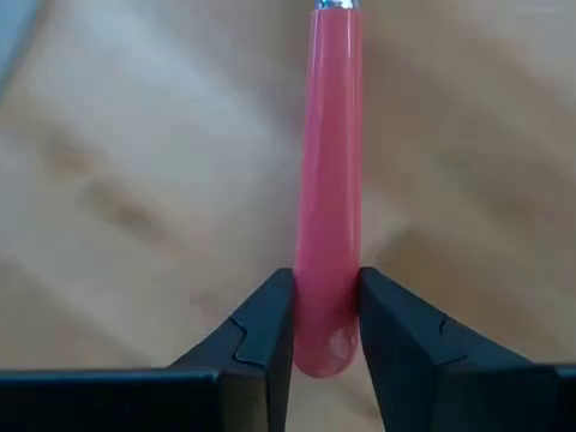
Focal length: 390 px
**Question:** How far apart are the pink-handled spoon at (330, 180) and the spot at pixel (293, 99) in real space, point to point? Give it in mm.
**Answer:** 32 mm

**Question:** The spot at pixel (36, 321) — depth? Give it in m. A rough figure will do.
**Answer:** 0.14 m

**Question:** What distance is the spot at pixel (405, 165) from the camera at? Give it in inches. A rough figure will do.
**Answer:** 4 in

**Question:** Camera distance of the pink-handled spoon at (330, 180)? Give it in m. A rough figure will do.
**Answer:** 0.10 m

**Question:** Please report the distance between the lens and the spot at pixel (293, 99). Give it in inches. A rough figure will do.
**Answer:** 5 in

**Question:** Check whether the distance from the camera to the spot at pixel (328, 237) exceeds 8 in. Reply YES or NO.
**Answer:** NO

